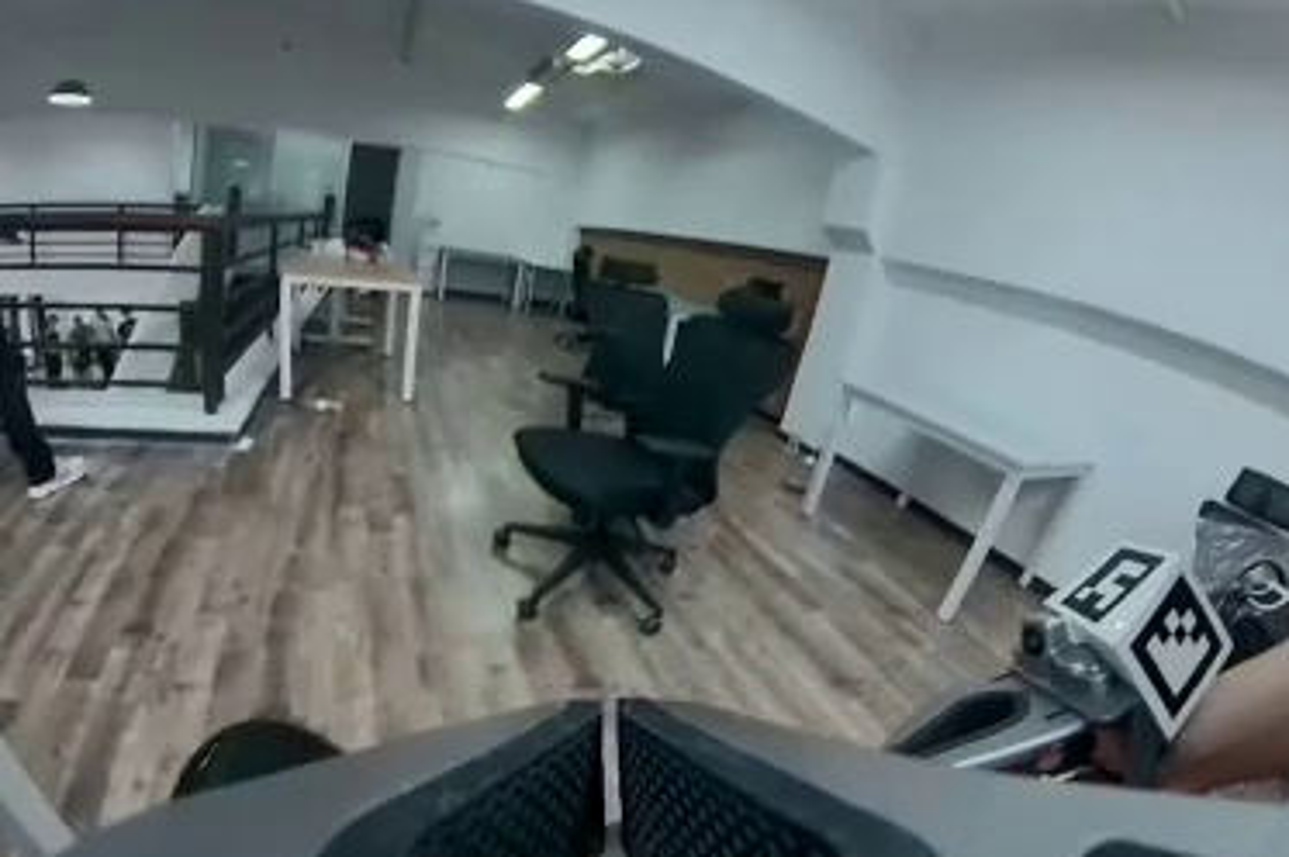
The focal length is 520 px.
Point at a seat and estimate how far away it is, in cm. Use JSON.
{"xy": [634, 482], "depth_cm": 148.2}
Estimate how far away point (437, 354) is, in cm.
428.2
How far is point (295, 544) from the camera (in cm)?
160.8
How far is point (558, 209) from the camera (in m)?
6.467
